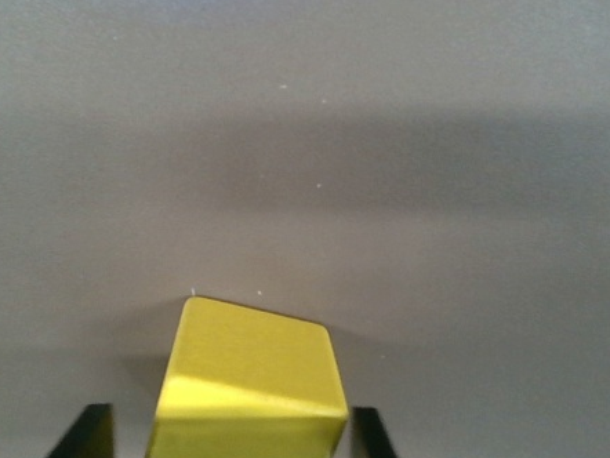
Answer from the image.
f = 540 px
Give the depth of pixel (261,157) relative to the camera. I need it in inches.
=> 6.7 in
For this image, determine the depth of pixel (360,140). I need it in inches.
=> 6.7 in
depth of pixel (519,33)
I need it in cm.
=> 16.5 cm
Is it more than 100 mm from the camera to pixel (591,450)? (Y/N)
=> Y
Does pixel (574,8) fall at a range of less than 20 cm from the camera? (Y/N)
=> Y
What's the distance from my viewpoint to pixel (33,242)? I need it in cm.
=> 17.0 cm
